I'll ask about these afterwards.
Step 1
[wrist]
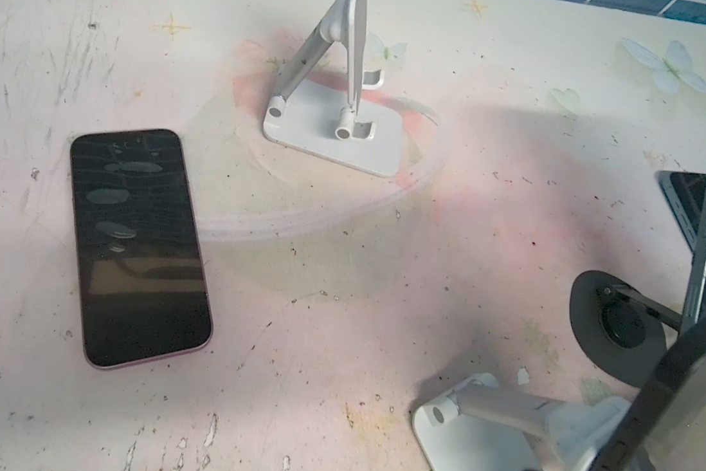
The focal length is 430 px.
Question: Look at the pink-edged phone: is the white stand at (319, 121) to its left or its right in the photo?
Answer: right

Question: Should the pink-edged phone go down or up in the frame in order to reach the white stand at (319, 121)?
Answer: up

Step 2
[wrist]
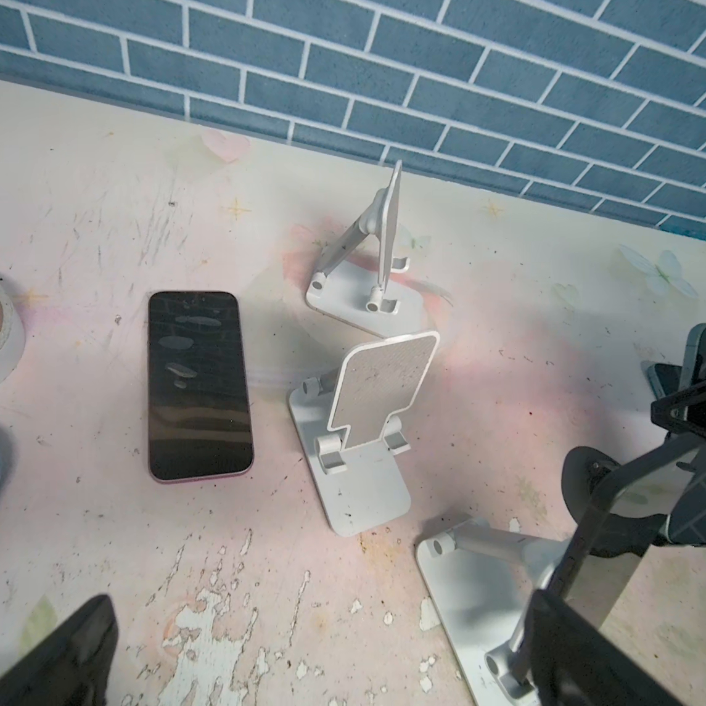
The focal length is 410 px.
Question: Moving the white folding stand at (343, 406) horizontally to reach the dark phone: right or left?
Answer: left

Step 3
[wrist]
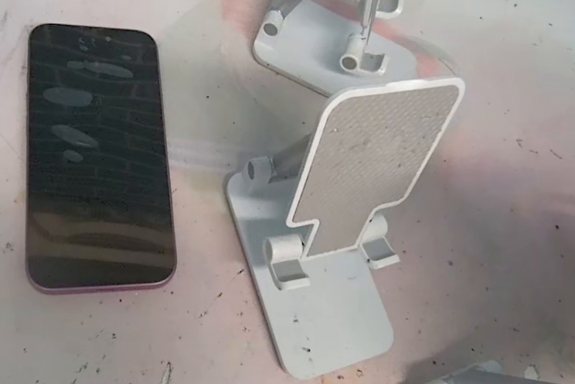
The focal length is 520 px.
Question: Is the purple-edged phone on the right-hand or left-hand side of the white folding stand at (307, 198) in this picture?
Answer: left

